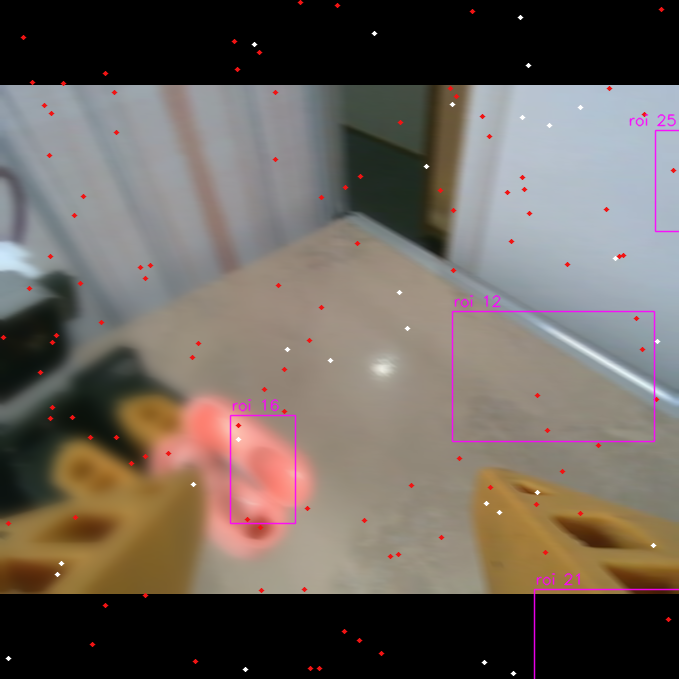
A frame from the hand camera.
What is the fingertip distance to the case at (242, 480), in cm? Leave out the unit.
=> 8.7
